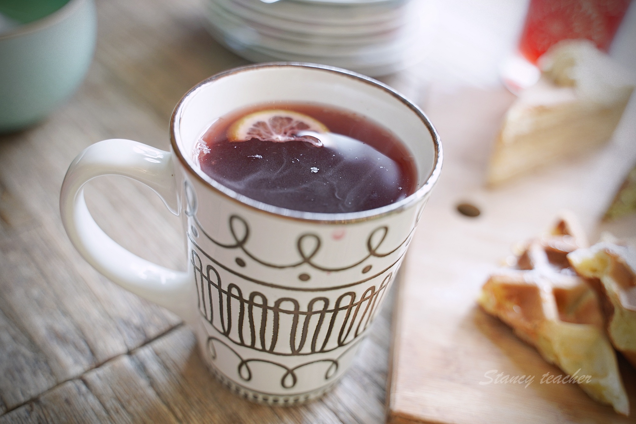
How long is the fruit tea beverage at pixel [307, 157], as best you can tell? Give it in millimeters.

75 millimeters

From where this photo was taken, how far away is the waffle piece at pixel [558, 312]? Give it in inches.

11.8 inches

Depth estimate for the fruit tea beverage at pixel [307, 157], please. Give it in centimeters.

25.2 centimeters

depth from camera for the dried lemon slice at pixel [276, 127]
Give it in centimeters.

26.6 centimeters

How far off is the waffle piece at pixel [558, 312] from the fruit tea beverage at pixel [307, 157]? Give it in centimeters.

12.8 centimeters

